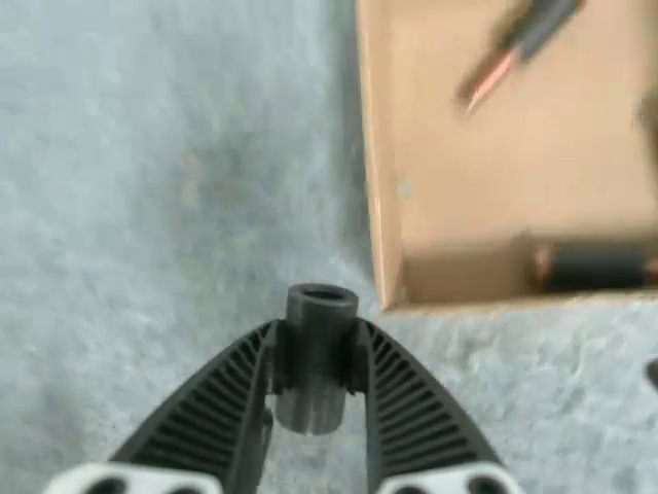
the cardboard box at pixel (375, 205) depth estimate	19.3 cm
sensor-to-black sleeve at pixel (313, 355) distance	12.1 cm
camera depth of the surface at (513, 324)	22.2 cm
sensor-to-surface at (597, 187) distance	21.4 cm
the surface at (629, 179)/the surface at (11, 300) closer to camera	the surface at (629, 179)
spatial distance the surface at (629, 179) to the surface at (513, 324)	8.4 cm
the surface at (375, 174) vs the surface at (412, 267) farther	the surface at (412, 267)
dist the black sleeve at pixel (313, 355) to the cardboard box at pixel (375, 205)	8.8 cm
